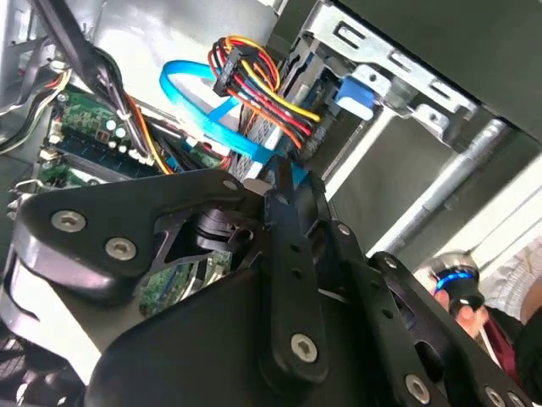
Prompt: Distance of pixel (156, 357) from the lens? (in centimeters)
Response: 5.6

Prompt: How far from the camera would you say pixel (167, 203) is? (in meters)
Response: 0.088

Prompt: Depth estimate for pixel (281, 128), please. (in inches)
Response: 6.3

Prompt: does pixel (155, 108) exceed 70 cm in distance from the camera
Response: No.

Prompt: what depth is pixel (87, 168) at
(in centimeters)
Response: 29.9

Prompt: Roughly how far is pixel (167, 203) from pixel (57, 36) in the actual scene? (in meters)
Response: 0.137

